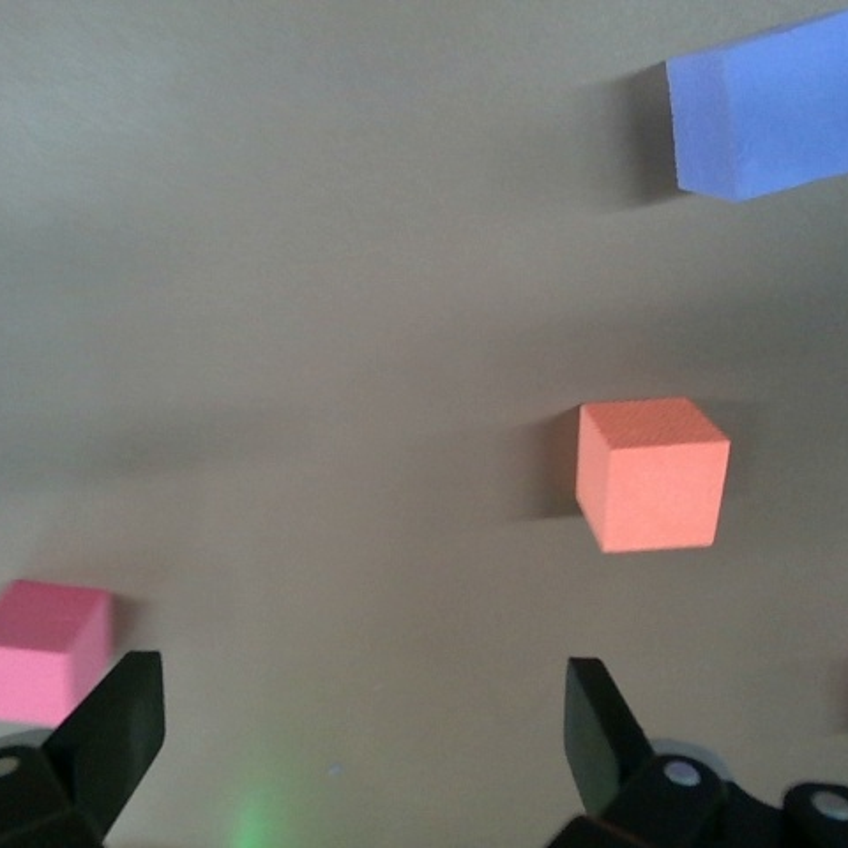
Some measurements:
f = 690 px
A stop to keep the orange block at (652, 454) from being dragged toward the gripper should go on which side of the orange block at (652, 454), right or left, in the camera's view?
left

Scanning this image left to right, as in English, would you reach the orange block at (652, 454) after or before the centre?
after

